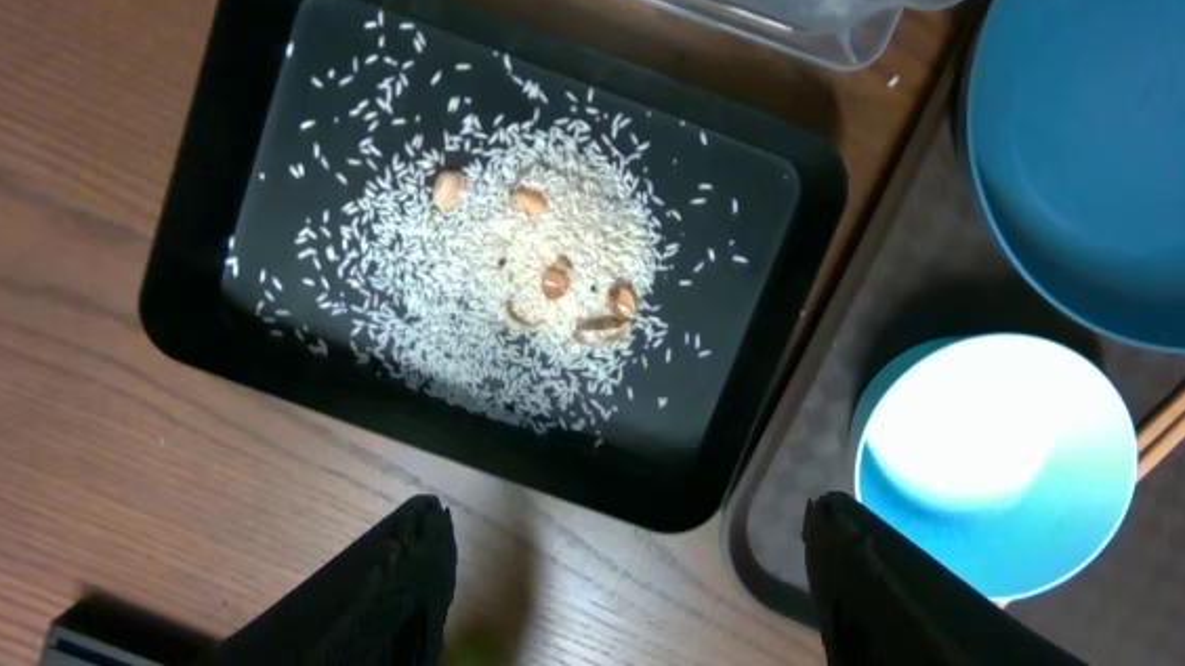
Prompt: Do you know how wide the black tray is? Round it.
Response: 0.19 m

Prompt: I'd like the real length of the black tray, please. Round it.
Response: 0.27 m

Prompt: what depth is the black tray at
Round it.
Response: 0.34 m

